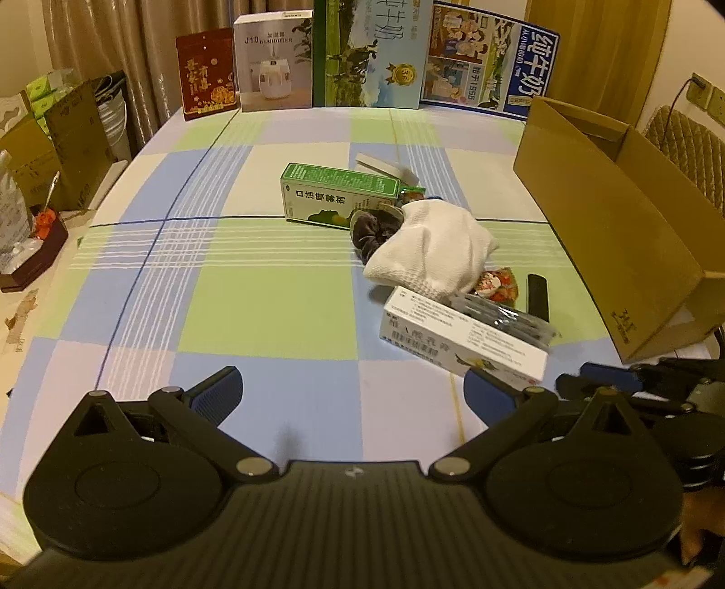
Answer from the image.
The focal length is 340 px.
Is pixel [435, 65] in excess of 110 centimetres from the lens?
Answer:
No
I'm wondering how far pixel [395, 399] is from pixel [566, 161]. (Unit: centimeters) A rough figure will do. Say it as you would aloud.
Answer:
Thirty-three centimetres
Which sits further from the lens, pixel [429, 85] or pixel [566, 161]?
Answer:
Pixel [429, 85]
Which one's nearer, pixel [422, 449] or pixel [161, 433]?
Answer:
Pixel [161, 433]
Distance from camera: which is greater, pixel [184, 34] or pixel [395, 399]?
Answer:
Pixel [184, 34]
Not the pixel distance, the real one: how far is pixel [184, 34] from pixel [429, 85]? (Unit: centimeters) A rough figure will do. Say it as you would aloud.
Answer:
One hundred twenty-two centimetres
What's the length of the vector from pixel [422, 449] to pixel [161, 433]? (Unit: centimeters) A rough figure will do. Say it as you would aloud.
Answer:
Eighteen centimetres
